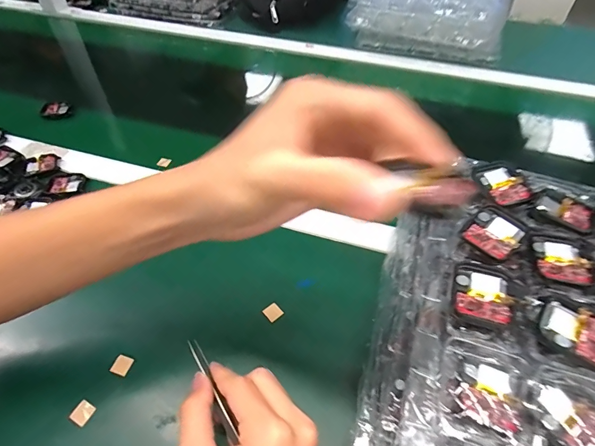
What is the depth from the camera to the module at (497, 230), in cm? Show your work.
Opposite edges: (473, 218), (517, 248)
Real size across the line of sight ≈ 3.8 cm
Size in the image = √((517 - 473)² + (248 - 218)²) = 53 px
Focal length ≈ 370 px
Depth = focal length × real size / size in the image = 370 × 3.8 / 53 = 26.5 cm
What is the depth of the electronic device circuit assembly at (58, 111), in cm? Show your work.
Opposite edges: (40, 111), (72, 111)
Real size across the line of sight ≈ 5.3 cm
Size in the image = 72 - 40 = 32 px
Depth = focal length × real size / size in the image = 370 × 5.3 / 32 = 61.3 cm
